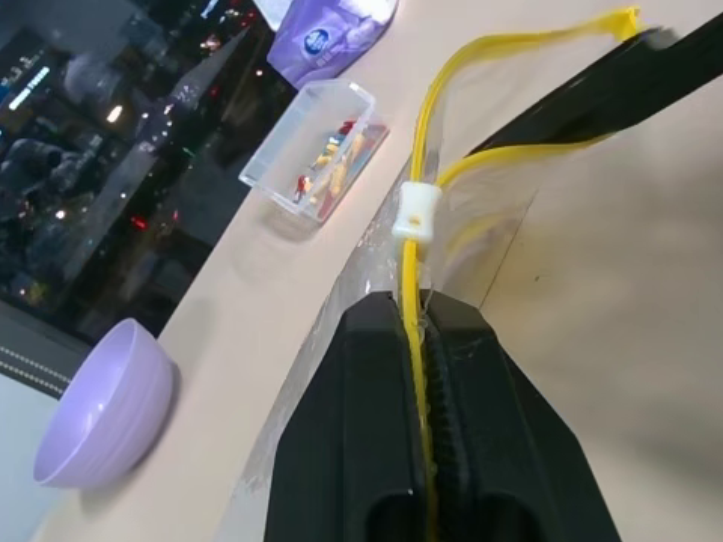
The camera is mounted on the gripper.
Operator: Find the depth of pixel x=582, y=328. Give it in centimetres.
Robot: 20.6 cm
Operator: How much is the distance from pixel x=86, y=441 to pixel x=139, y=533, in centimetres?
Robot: 7.3 cm
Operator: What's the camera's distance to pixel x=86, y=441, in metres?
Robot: 0.401 m
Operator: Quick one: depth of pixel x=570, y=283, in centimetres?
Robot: 22.1 cm
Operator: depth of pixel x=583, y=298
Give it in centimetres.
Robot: 21.3 cm
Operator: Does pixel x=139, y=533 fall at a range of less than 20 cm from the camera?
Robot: nope
